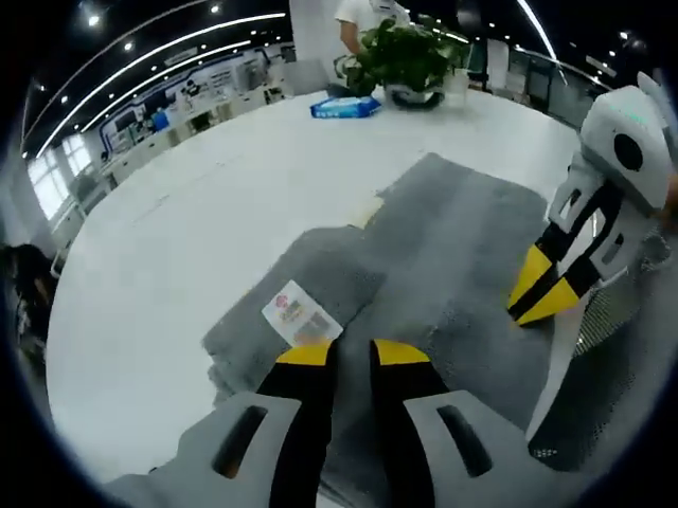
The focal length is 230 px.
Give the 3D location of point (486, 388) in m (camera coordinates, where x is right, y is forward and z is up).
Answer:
(0.081, 0.092, -0.083)

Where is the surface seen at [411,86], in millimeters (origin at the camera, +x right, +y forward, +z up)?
(165, 459, 415)

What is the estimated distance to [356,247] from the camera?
0.516 feet

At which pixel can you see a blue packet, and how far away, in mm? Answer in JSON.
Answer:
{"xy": [344, 106], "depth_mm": 482}

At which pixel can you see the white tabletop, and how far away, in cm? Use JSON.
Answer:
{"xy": [181, 212], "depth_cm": 27.6}

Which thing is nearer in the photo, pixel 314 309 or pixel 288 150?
pixel 314 309

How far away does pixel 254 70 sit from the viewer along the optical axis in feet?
7.802

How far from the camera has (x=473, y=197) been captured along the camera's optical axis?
0.224 metres

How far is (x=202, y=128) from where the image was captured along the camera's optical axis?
3965 mm

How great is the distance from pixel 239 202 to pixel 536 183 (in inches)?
17.34

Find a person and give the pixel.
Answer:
(360, 15)

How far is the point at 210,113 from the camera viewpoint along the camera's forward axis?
3.962 m

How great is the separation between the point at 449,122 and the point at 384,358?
0.557m

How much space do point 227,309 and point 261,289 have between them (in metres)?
0.053

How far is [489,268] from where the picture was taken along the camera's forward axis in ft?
0.500

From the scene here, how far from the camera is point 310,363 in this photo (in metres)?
0.087

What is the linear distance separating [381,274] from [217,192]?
0.287 meters

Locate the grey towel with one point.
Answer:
(445, 265)

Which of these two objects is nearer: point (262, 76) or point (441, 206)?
point (441, 206)

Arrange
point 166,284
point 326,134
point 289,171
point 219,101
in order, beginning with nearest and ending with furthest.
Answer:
point 166,284
point 289,171
point 326,134
point 219,101

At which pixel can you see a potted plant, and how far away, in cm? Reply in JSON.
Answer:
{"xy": [403, 58], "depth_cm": 40.8}

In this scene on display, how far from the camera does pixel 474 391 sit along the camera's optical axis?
9.4cm
